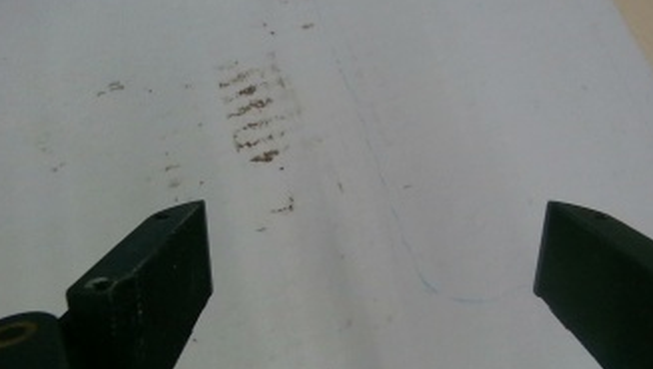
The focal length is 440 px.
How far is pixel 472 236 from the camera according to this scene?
9.80 inches

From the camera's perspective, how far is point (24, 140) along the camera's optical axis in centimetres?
25.6

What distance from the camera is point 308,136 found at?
26.4 cm

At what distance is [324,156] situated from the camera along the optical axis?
0.26m

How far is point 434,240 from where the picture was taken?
247 mm

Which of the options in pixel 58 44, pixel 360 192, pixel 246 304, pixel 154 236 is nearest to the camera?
pixel 154 236

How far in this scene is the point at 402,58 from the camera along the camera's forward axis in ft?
0.93

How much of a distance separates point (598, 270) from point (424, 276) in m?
0.17

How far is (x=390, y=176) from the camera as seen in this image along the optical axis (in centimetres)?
25.8

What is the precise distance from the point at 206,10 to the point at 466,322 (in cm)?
25.1

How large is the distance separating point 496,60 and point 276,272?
0.645 ft

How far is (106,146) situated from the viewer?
0.841 ft

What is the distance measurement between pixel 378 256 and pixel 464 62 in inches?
5.56

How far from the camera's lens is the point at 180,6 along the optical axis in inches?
11.37

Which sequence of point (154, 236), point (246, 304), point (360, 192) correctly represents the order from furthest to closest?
point (360, 192) → point (246, 304) → point (154, 236)

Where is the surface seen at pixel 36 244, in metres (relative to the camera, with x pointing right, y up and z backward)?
(-0.158, -0.033, -0.237)

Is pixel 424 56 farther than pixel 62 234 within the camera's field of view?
Yes

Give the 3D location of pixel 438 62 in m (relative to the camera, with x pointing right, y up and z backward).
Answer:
(0.073, 0.079, -0.284)

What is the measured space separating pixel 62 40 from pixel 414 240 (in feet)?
0.82

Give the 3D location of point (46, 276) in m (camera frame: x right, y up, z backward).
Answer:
(-0.150, -0.050, -0.232)

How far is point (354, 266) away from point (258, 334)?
0.207ft

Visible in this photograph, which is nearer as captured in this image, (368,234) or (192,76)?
(368,234)

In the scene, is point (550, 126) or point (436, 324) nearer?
point (436, 324)
